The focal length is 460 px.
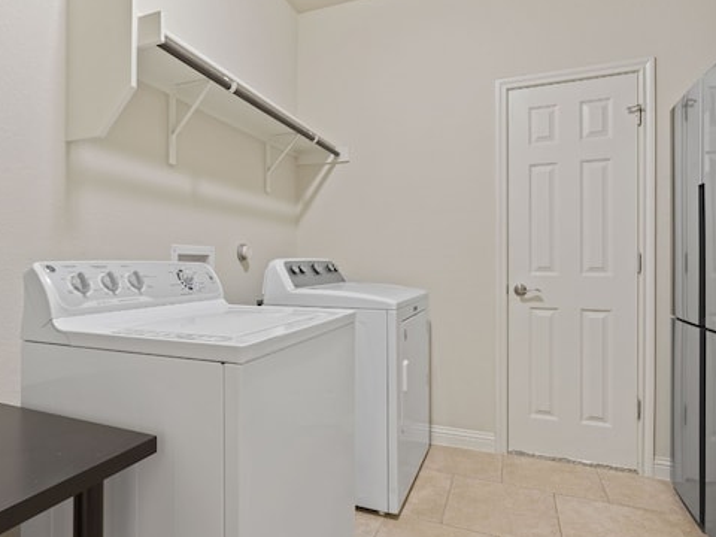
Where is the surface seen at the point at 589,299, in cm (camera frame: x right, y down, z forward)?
(119, 16, 247)

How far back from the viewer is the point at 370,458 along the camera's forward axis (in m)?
1.91

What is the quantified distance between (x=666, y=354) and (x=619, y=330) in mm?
219

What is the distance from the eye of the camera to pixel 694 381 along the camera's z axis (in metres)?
1.93

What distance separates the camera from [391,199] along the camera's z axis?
278 cm

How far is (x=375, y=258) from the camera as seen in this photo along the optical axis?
111 inches

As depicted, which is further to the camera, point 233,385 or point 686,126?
point 686,126

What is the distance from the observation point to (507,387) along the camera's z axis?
2.58m

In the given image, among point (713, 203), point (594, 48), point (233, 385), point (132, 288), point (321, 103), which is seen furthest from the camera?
point (321, 103)

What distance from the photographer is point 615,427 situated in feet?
7.97

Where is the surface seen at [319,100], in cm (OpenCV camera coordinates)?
(-25, -107, 294)

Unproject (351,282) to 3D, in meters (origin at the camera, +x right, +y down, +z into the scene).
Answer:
(-0.05, 0.09, 2.76)

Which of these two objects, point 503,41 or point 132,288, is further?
point 503,41

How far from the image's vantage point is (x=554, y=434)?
2.52m

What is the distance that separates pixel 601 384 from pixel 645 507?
0.59 metres

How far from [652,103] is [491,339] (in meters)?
1.40

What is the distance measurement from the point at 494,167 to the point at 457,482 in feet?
5.40

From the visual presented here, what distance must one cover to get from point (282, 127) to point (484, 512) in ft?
6.76

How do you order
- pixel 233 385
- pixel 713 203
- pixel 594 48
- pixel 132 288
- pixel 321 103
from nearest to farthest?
1. pixel 233 385
2. pixel 132 288
3. pixel 713 203
4. pixel 594 48
5. pixel 321 103

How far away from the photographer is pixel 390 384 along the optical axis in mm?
1882

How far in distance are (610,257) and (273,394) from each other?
81.8 inches

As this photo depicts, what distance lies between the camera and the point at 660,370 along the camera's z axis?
2.36 m

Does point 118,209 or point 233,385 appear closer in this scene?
point 233,385
